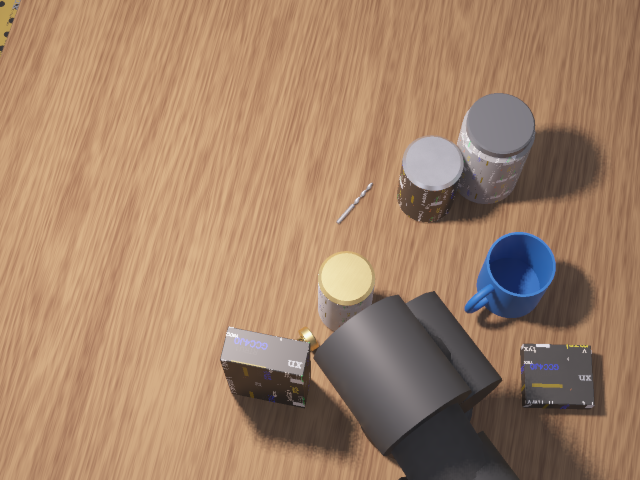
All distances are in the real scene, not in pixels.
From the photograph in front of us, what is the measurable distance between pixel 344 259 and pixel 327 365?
0.248 metres

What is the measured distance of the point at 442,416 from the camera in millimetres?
994

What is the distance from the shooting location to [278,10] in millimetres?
1500

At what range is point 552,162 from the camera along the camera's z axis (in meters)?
1.417

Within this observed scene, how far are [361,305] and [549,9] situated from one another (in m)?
0.549

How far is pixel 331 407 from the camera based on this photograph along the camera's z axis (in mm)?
1299

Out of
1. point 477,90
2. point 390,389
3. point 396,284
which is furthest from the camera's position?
point 477,90

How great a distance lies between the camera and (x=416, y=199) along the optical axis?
52.09 inches

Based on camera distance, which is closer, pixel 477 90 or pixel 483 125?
pixel 483 125

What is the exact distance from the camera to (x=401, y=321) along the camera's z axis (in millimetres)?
1000

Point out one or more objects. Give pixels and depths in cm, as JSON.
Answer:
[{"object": "can", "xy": [429, 178], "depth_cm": 128.8}]

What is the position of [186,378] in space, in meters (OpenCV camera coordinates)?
(-0.163, 0.169, 1.312)

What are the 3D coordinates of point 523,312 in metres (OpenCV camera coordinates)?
(0.251, 0.089, 1.324)

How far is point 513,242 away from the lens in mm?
1313

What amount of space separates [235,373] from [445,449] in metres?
0.299

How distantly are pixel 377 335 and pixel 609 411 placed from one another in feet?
1.464

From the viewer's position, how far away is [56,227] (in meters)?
1.383

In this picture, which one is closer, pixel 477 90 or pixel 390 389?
pixel 390 389
